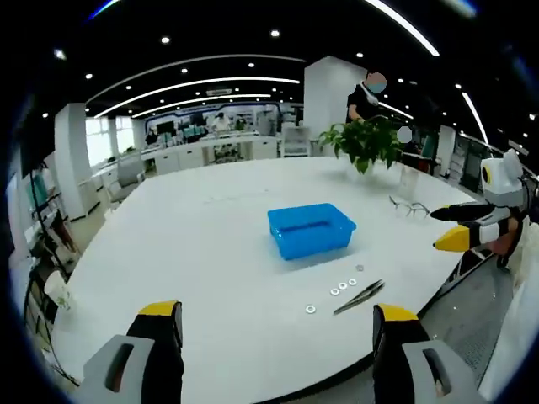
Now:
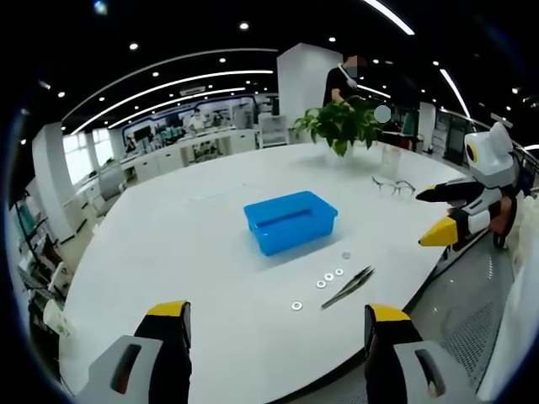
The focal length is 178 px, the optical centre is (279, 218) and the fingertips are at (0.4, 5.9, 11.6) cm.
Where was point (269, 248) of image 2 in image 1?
[289, 253]
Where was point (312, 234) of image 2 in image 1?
[330, 244]
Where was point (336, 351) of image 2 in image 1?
[342, 355]
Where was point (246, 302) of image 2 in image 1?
[261, 303]
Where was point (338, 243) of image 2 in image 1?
[352, 256]
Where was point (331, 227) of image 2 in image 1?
[348, 240]
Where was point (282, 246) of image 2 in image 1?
[301, 252]
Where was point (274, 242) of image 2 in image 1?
[293, 248]
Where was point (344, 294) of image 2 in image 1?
[355, 303]
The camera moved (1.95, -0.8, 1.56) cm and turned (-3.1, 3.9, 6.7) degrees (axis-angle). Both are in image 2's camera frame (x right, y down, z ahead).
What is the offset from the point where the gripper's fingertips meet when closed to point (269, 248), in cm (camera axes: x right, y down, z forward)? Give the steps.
Same point in image 1: (289, 253)
Lens distortion: small
Corrected for the turn = (289, 253) rotated by (3.1, -3.9, -6.7) degrees = (280, 242)
Parallax in x = 280 - 269 = 11 px
Pixels from centre = 280 - 279 = 1 px
Depth = (focal length * move right - pixels from centre * move ahead) / parallax = (178 * 1.95 - 1 * 1.56) / 11 = (347.1 - 1.56) / 11 = 345.54 / 11 = 31.4 cm
Right of the camera = (x - centre x) * depth / focal length = (269 - 279) * 31.4 / 178 = -1.8 cm
Down from the camera = (y - centre y) * depth / focal length = (248 - 218) * 31.4 / 178 = 5.3 cm
From the fingertips = (right, down, depth) - fingertips = (-1.8, 5.3, 31.4) - (0.4, 5.9, 11.6) = (-2.2, -0.6, 19.8) cm
Between the fingers? no
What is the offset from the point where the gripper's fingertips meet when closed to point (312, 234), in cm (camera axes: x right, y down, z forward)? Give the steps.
Same point in image 1: (330, 244)
Lens distortion: small
Corrected for the turn = (330, 244) rotated by (3.1, -3.9, -6.7) degrees = (319, 229)
Parallax in x = 319 - 312 = 7 px, too small to triangulate
Estimated depth: about 34.3 cm
Right of the camera = (x - centre x) * depth / focal length = (312 - 279) * 34.3 / 178 = 6.4 cm
Down from the camera = (y - centre y) * depth / focal length = (234 - 218) * 34.3 / 178 = 3.1 cm
From the fingertips = (right, down, depth) - fingertips = (6.4, 3.1, 34.3) - (0.4, 5.9, 11.6) = (6.0, -2.8, 22.7) cm
Between the fingers? no
